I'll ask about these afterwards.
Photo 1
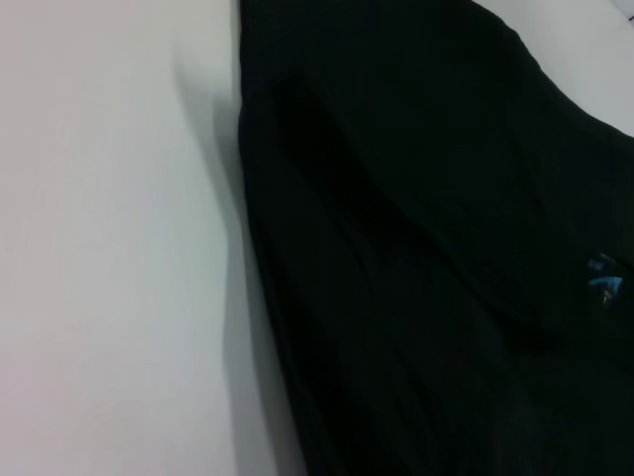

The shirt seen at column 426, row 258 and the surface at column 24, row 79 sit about 7.3 inches from each other.
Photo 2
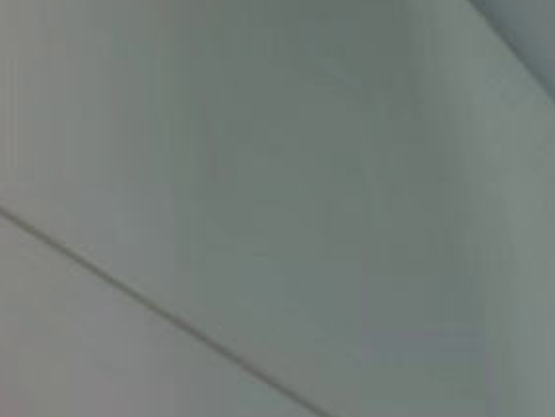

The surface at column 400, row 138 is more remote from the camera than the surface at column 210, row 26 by 5.7 inches.
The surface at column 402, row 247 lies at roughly 24.5 inches from the camera.
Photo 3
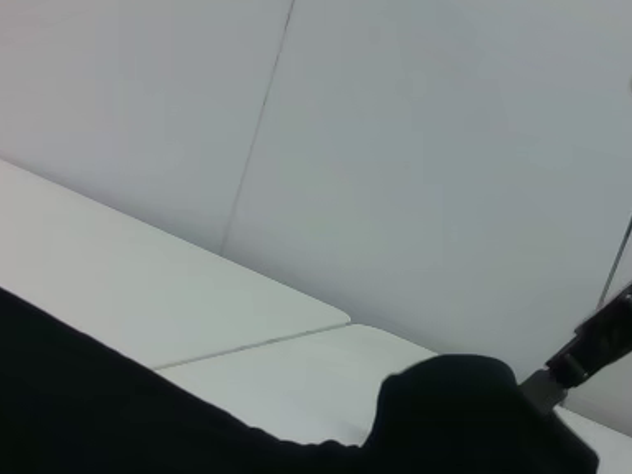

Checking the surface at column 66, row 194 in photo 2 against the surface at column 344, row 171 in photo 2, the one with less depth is the surface at column 66, row 194 in photo 2.
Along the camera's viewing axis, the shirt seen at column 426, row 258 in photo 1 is 11.5 inches out.
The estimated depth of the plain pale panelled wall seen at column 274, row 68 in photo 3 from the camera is 37.3 inches.
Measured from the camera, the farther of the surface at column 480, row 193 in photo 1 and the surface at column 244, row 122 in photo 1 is the surface at column 480, row 193 in photo 1.
